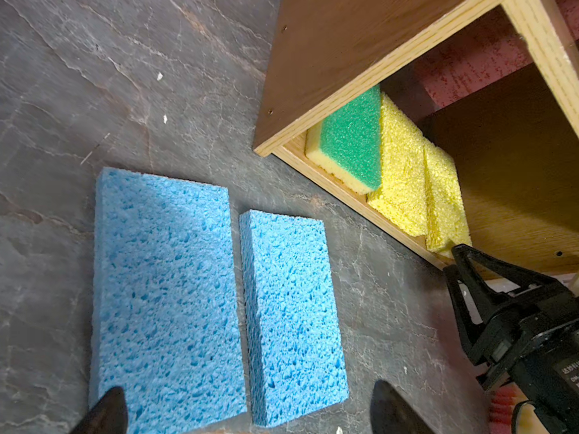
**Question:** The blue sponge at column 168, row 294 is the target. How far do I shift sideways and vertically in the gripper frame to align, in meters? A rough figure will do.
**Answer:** left: 0.04, then down: 0.03

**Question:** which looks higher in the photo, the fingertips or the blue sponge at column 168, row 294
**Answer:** the blue sponge at column 168, row 294

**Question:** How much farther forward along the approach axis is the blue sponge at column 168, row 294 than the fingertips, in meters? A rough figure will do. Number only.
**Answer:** 0.08

